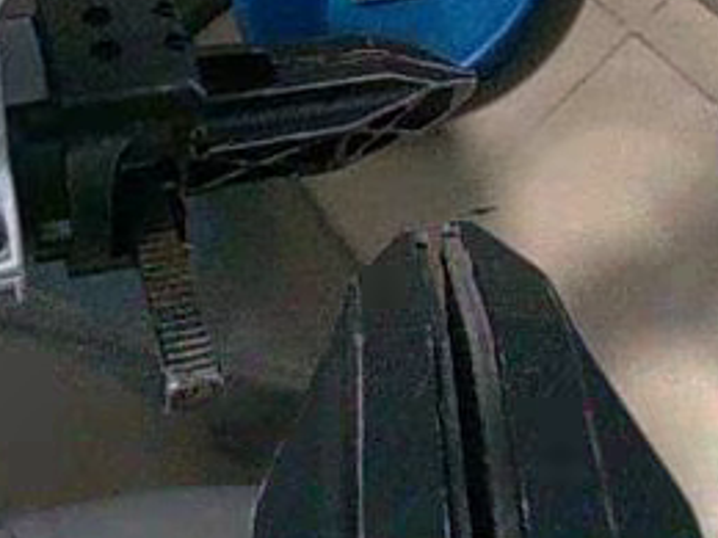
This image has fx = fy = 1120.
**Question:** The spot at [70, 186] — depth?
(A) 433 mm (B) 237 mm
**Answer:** (B) 237 mm

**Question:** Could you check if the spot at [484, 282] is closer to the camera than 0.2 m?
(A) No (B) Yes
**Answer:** (B) Yes

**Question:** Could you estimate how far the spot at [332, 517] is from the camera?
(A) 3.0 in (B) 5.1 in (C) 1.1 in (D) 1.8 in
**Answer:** (A) 3.0 in

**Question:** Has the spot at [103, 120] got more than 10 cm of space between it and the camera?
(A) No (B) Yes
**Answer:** (B) Yes

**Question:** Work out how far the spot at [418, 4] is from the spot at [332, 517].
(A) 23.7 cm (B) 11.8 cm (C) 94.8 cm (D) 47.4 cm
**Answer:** (C) 94.8 cm

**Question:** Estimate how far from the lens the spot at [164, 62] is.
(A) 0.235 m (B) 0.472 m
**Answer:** (A) 0.235 m

